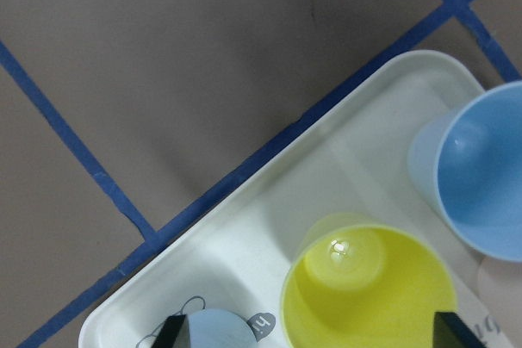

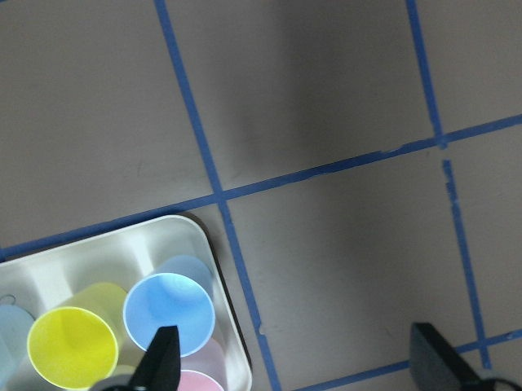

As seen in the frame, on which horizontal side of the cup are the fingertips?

right

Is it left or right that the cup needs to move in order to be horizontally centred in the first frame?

left

